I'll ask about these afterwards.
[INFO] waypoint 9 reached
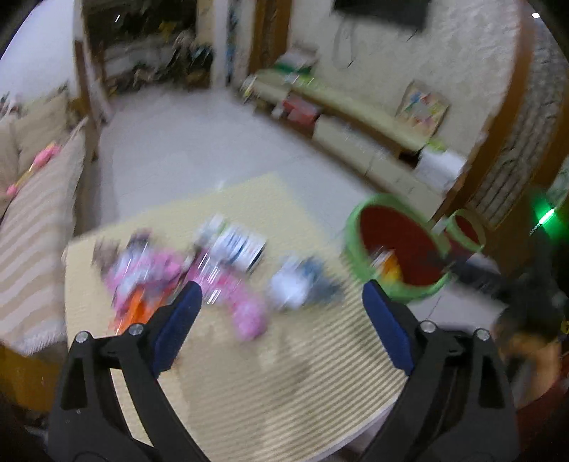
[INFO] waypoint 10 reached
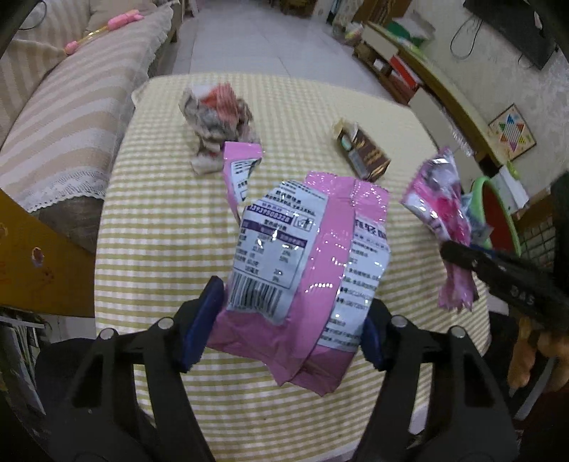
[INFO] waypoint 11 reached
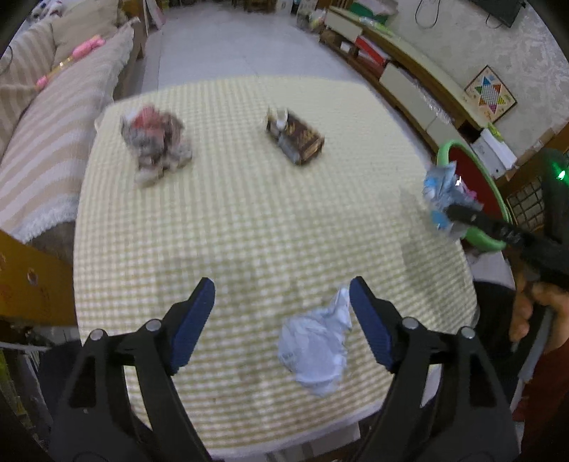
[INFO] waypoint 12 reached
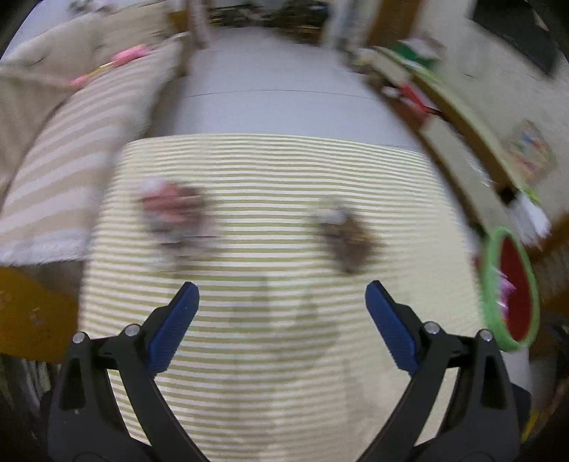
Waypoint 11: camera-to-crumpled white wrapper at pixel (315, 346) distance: 16.8 cm
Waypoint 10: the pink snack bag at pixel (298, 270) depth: 8.8 cm
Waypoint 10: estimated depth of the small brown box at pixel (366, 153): 26.5 cm
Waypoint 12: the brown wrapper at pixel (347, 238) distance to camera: 24.0 cm
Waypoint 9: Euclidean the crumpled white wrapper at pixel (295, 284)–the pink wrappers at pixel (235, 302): 8.7 cm
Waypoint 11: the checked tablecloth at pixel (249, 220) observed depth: 22.8 cm
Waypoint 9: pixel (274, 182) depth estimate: 51.5 cm
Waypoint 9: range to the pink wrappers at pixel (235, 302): 27.7 cm
